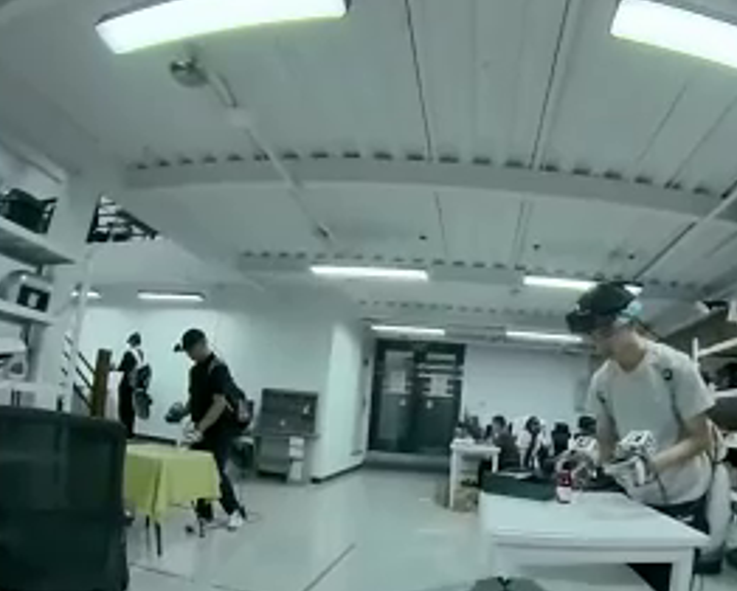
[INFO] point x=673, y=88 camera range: 2028mm
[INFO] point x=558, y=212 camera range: 3651mm
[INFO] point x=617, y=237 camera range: 3822mm
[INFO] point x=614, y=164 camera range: 2851mm
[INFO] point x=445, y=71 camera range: 2468mm
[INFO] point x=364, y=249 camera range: 5348mm
